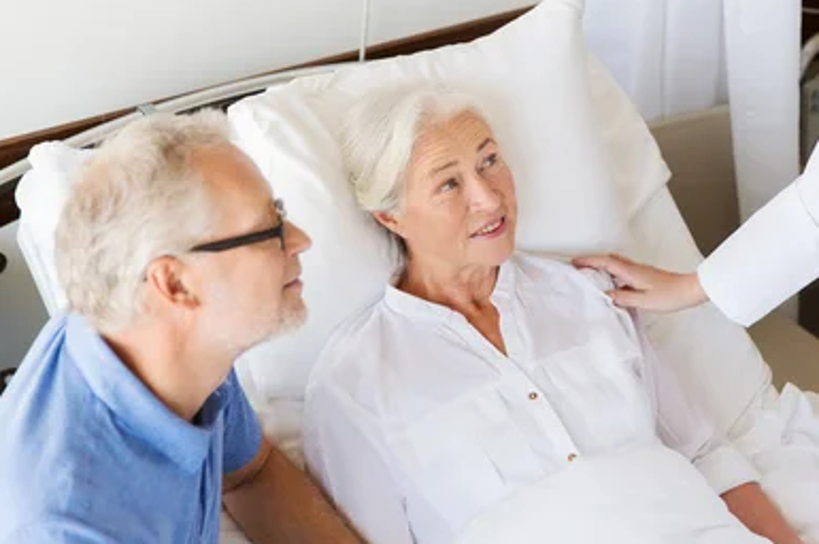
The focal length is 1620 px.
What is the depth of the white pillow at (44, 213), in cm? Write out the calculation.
Edge pixels: (76, 147), (48, 315)
Actual size ~ 22.6 cm
Size in pixels = sqrt((76 - 48)**2 + (315 - 147)**2) = 170 px
Depth = focal length * actual size / size in pixels = 1620 * 22.6 / 170 = 215.4 cm
